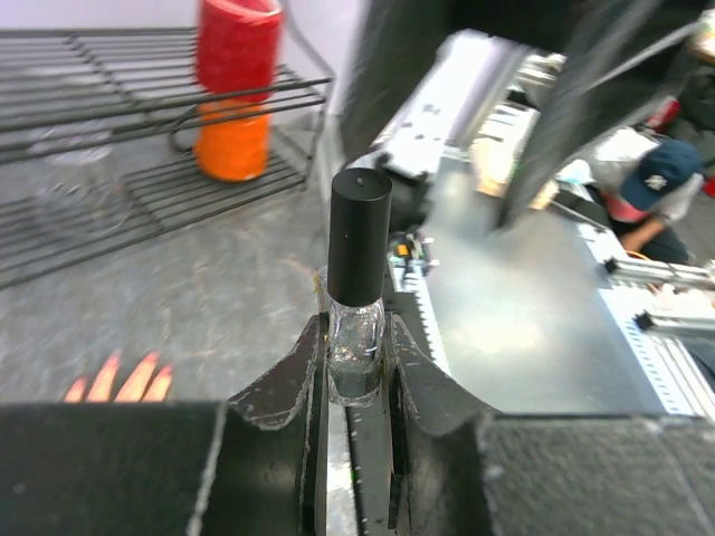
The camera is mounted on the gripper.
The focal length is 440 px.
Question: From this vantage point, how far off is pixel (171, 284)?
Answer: Around 46.4 centimeters.

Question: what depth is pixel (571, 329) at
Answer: Around 63.6 centimeters.

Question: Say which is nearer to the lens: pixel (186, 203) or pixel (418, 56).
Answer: Pixel (418, 56).

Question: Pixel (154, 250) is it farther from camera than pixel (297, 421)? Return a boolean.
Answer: True

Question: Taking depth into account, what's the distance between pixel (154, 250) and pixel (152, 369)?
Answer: Around 14.9 centimeters.

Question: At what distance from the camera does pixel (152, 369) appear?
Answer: Around 39.1 centimeters.

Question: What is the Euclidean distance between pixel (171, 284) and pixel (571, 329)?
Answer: Around 54.1 centimeters.

